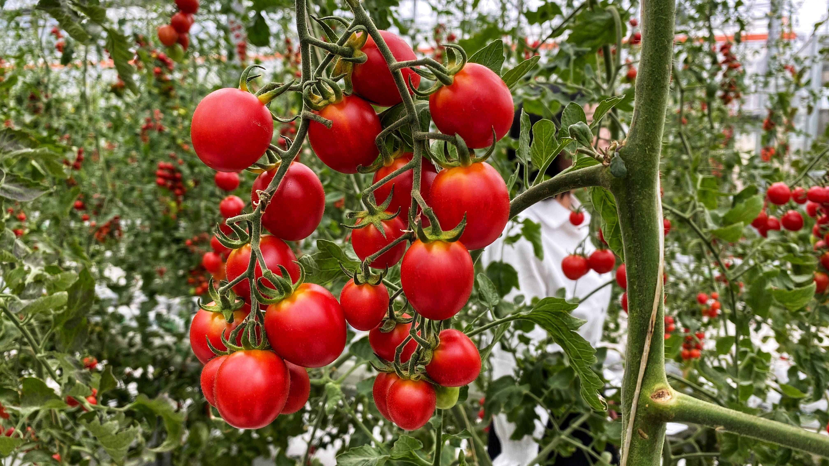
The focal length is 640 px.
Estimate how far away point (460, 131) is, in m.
0.24
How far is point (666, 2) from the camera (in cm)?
24.0
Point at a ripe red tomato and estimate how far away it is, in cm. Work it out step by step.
Location: (472, 202)
Edge pixels: (446, 168), (497, 236)
Size in pixels = √((497 − 446)² + (236 − 168)²) = 85 px
Physical size ≈ 3.1 cm
Distance = focal length × physical size ÷ size in pixels = 640 × 3.1 ÷ 85 = 23.3 cm
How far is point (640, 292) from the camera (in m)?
0.26
